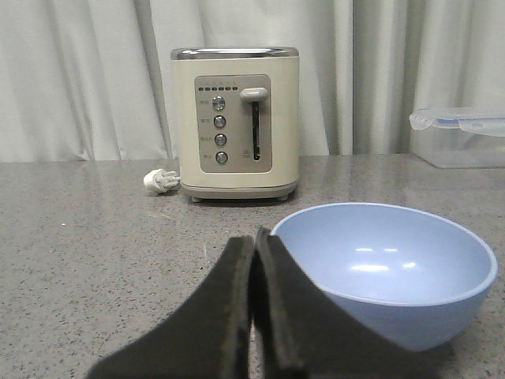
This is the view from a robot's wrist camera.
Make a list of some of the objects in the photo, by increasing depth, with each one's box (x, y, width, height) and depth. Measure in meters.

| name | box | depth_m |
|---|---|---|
| light blue bowl | [272, 203, 225, 148] | 0.281 |
| cream toaster | [171, 47, 128, 154] | 0.425 |
| clear plastic container | [410, 107, 95, 61] | 0.568 |

